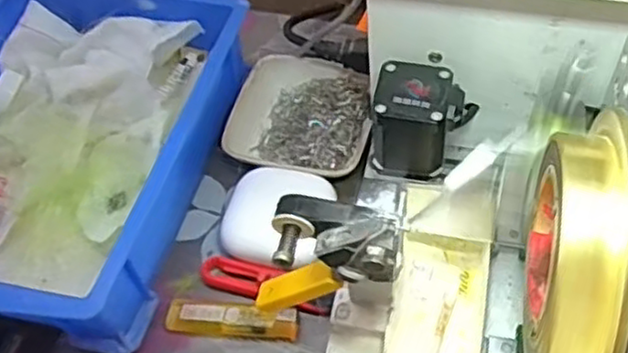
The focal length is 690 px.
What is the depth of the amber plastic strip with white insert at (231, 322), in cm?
41.5
